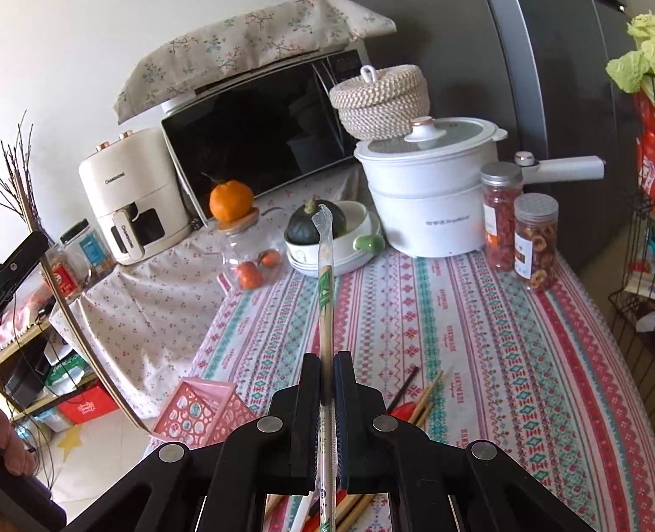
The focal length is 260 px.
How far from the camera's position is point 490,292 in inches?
15.44

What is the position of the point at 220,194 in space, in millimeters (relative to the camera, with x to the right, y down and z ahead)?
(-190, -128, 528)

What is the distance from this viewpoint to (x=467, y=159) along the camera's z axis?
376mm

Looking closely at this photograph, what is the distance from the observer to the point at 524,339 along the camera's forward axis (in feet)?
1.016

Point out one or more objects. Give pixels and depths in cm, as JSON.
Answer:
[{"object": "pink basket", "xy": [197, 411], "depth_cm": 29.4}, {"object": "worktop", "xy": [474, 330], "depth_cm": 35.1}]

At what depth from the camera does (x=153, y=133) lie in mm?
625

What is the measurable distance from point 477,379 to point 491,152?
310mm

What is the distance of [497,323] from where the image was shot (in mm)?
346

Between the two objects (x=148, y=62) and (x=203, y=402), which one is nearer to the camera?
(x=203, y=402)

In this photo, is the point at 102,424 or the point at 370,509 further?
the point at 102,424

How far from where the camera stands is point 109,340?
2.167 ft

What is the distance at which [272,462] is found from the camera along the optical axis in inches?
2.58

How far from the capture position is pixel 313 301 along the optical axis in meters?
0.500

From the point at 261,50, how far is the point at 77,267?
0.687 m

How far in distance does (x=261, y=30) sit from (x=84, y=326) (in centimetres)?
82.4

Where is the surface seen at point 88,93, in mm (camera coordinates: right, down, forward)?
(-732, -540, 645)

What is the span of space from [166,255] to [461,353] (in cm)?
65.9

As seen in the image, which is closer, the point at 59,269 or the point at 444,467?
the point at 444,467
